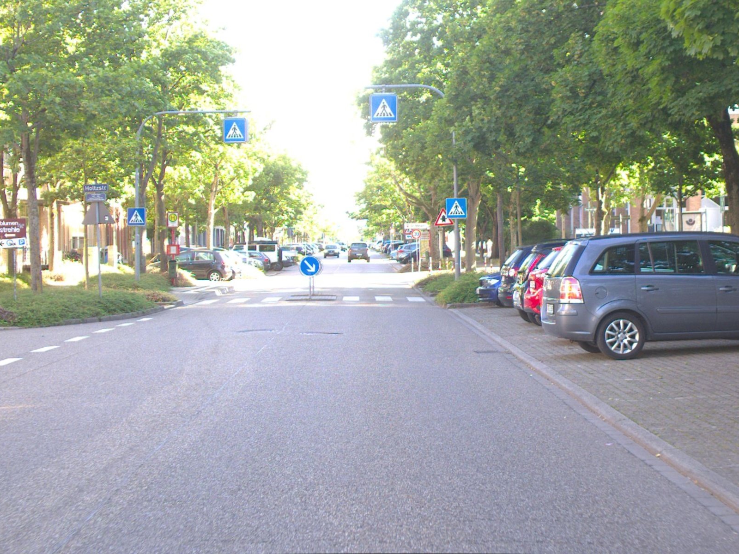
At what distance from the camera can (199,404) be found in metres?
15.9

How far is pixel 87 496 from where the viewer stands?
32.5ft

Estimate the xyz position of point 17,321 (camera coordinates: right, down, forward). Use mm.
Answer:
(-8077, 1005, 36496)

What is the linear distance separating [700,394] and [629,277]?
15.0 feet

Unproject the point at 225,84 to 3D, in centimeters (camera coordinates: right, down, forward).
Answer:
(-556, -736, 6100)

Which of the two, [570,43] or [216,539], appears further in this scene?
[570,43]

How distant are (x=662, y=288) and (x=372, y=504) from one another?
1145 cm

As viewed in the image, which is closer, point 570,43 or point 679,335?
point 679,335

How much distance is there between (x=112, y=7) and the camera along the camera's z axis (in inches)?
1508

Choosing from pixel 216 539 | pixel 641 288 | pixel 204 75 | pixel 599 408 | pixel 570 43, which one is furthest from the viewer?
pixel 204 75

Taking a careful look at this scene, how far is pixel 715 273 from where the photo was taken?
2059 centimetres

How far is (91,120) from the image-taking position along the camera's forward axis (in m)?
42.3

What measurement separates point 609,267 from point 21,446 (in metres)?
9.63

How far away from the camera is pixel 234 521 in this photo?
9.06 meters

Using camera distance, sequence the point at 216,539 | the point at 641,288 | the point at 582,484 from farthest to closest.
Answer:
the point at 641,288 > the point at 582,484 > the point at 216,539

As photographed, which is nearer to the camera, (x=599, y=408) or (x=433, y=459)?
(x=433, y=459)

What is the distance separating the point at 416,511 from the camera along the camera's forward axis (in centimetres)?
932

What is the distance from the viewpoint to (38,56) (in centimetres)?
3777

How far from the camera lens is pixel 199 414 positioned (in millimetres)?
14821

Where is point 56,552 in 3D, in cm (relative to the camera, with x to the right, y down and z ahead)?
(-159, 139, 806)

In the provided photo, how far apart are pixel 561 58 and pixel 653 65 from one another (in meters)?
10.9

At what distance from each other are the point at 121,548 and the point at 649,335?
42.7 feet

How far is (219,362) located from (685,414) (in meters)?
8.82
